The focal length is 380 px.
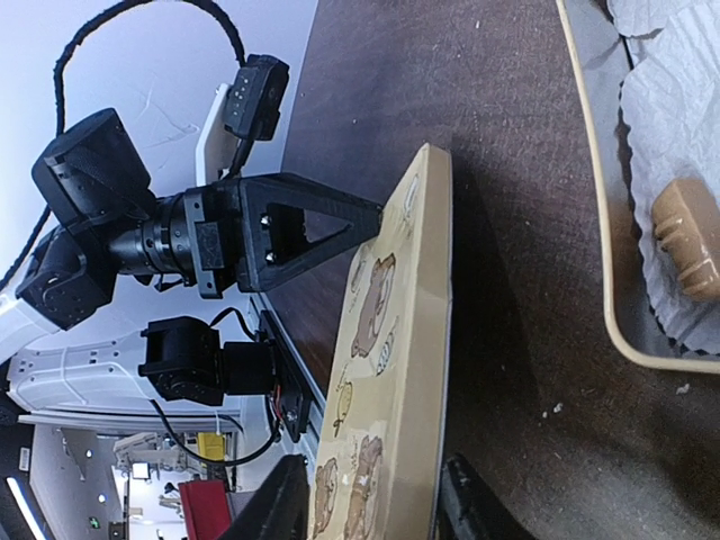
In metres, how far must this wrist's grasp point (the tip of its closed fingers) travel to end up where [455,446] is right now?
0.10

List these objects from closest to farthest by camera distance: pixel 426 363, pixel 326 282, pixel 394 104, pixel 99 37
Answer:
pixel 426 363 < pixel 394 104 < pixel 326 282 < pixel 99 37

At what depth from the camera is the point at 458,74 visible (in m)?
0.19

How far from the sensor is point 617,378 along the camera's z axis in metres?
0.10

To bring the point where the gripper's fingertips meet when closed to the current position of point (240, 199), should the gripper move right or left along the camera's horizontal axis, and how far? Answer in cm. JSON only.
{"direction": "left", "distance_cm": 7.1}

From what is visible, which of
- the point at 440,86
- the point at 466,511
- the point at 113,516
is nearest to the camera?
the point at 466,511

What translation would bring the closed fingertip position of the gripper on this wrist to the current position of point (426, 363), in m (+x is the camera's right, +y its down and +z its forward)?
(0.015, -0.028, 0.009)

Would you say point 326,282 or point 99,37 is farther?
point 99,37

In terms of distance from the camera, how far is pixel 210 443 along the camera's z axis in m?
0.82

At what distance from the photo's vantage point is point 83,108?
41.2 centimetres

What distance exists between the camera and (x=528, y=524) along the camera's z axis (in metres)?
0.12

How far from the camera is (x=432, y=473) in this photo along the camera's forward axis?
0.08 m

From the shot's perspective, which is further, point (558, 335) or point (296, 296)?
point (296, 296)

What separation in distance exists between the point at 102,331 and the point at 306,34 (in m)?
0.60

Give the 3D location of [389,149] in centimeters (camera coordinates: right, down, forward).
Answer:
(1.6, -8.0, 25.0)

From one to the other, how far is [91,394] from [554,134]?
18.19 inches

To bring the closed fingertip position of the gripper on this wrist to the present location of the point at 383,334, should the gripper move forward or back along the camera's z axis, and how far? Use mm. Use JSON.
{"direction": "forward", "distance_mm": 42}

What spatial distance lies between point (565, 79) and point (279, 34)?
1.636 ft

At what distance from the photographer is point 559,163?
132 millimetres

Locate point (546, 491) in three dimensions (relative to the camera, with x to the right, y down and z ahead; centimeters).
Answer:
(7.1, 8.8, 12.1)

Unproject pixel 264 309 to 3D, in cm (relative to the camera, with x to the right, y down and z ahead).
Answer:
(-13.9, 5.8, 51.3)

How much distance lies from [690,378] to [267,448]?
46.5 cm

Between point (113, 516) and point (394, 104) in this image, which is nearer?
point (394, 104)

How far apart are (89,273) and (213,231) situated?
0.11 meters

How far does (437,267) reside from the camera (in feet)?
0.40

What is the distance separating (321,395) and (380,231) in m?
0.18

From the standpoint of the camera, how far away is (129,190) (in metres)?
0.21
